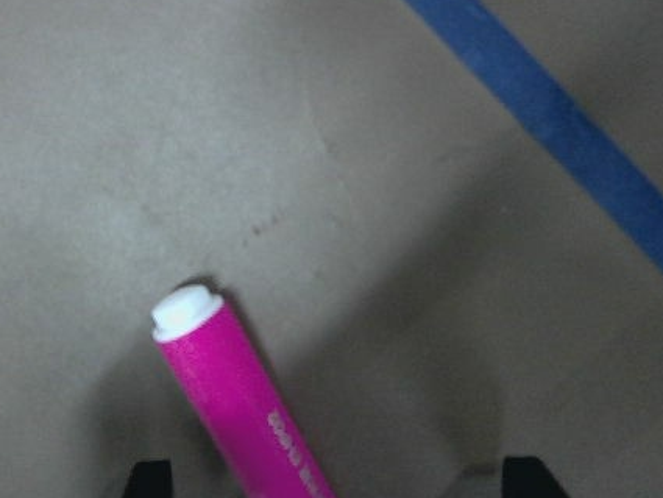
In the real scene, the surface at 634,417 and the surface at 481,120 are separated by seventy-one millimetres, point to point.
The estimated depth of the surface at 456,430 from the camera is one hundred fifty-six millimetres.
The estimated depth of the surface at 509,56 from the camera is one hundred forty millimetres.
